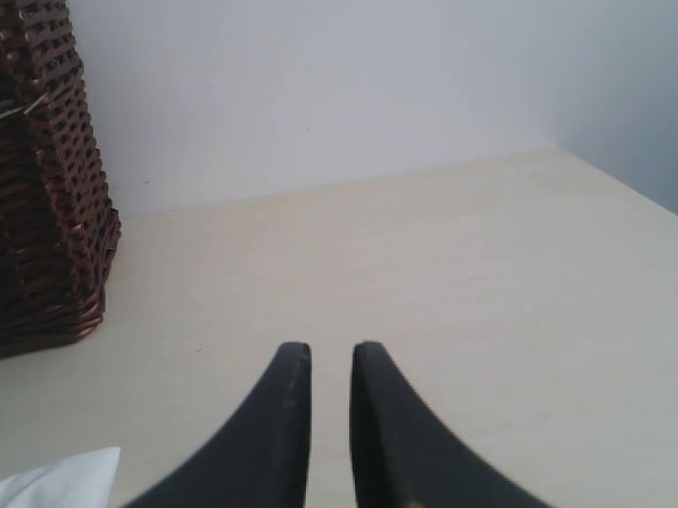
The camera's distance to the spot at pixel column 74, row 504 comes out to 344 mm.
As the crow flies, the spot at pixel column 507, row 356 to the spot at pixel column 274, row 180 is 399 mm.
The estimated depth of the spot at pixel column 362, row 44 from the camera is 640 mm.
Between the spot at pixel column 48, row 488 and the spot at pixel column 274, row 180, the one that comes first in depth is the spot at pixel column 48, row 488.
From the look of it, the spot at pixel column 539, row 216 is 603 mm from the camera.
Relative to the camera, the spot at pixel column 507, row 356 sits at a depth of 421 mm.
